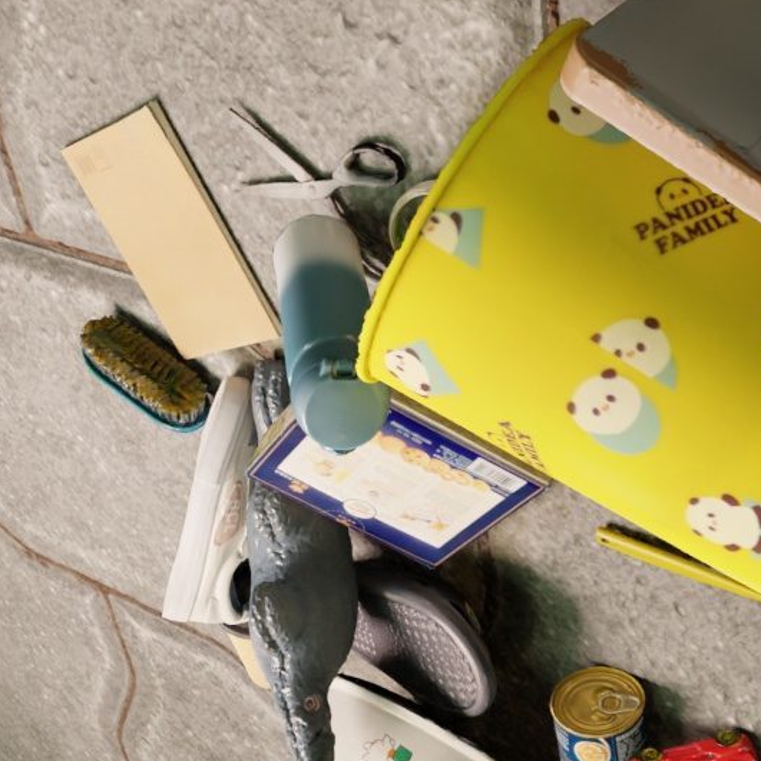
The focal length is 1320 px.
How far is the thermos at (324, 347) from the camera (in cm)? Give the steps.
Edge pixels: (304, 216), (350, 450)
Physical size across the view ≈ 15.8 cm
Size in pixels = √((350 − 304)² + (450 − 216)²) = 238 px
Distance = focal length × physical size / size in pixels = 1320 × 15.8 / 238 = 87.6 cm
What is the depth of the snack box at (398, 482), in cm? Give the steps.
Edge pixels: (279, 418), (495, 524)
Physical size across the view ≈ 18.4 cm
Size in pixels = √((495 − 279)² + (524 − 418)²) = 241 px
Distance = focal length × physical size / size in pixels = 1320 × 18.4 / 241 = 100.8 cm
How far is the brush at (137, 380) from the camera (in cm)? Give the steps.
Edge pixels: (84, 324), (207, 416)
Physical size across the view ≈ 14.1 cm
Size in pixels = √((207 − 84)² + (416 − 324)²) = 154 px
Distance = focal length × physical size / size in pixels = 1320 × 14.1 / 154 = 120.9 cm
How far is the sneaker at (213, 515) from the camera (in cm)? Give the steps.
Edge pixels: (227, 376), (216, 624)
Physical size across the view ≈ 22.3 cm
Size in pixels = √((227 − 216)² + (624 − 376)²) = 248 px
Distance = focal length × physical size / size in pixels = 1320 × 22.3 / 248 = 118.7 cm
